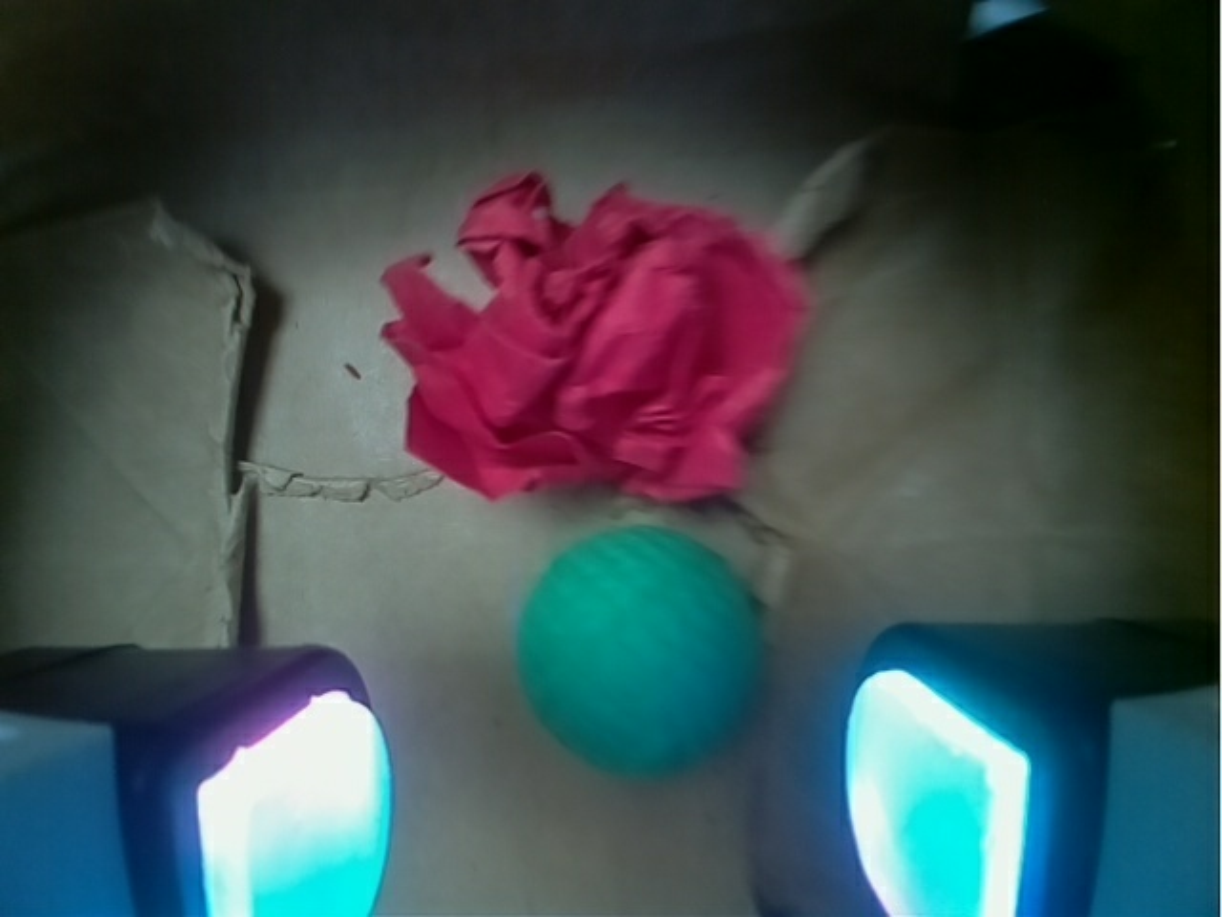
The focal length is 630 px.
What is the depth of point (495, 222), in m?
0.10
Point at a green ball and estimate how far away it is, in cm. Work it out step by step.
Pixel: (642, 644)
Edges: (538, 581), (743, 718)
Span in the image = sqrt((743 - 538)^2 + (718 - 581)^2) = 247 px
True span ≈ 3.6 cm
Distance = focal length * true span / span in the image = 630 * 3.6 / 247 = 9.2 cm
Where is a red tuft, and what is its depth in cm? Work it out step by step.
Pixel: (602, 365)
Edges: (382, 335), (792, 340)
Span in the image = sqrt((792 - 382)^2 + (340 - 335)^2) = 410 px
True span ≈ 5.9 cm
Distance = focal length * true span / span in the image = 630 * 5.9 / 410 = 9.1 cm
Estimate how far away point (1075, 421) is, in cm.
10.8
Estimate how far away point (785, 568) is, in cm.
11.5
